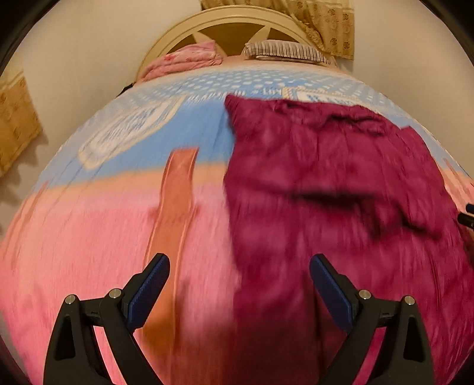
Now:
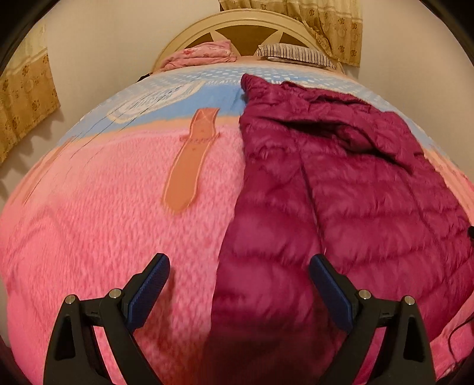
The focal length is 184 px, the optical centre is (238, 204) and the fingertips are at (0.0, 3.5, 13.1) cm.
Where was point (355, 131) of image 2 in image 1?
[387, 205]
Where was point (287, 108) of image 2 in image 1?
[290, 157]
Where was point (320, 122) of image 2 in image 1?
[342, 191]
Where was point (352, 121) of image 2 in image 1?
[383, 182]
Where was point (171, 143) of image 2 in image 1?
[138, 224]
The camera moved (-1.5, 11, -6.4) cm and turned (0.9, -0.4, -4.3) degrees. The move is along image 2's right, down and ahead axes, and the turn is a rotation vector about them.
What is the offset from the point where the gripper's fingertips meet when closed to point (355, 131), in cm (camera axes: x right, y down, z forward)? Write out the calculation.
Same point in image 1: (387, 205)
Lens distortion: too large to triangulate
Estimated depth ≈ 19.3 cm
Right of the camera ≈ 15.4 cm
Down from the camera ≈ -9.6 cm
From the fingertips = (right, down, depth) - fingertips = (15.4, -9.6, 19.3) - (0.0, 3.5, 13.1) = (15.4, -13.1, 6.2) cm
Between the fingers? no
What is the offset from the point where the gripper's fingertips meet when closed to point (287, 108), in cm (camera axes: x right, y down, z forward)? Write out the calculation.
Same point in image 1: (290, 157)
Lens distortion: too large to triangulate
Estimated depth ≈ 24.6 cm
Right of the camera ≈ 7.5 cm
Down from the camera ≈ -14.7 cm
From the fingertips = (right, down, depth) - fingertips = (7.5, -14.7, 24.6) - (0.0, 3.5, 13.1) = (7.5, -18.2, 11.5) cm
Between the fingers? no
